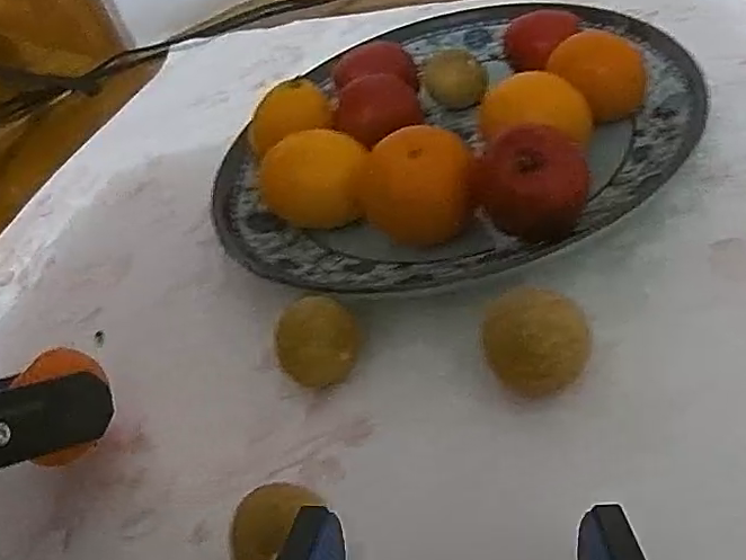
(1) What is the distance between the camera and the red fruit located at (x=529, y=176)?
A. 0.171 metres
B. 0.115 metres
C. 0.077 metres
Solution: A
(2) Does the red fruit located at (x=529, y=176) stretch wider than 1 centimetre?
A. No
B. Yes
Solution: B
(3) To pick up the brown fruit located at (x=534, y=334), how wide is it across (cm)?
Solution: 2.4 centimetres
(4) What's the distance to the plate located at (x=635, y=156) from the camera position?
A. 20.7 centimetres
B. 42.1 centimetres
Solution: A
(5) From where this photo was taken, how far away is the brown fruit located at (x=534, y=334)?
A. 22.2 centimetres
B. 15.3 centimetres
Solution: B
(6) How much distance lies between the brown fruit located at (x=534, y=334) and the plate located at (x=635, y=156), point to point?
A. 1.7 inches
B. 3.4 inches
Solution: B
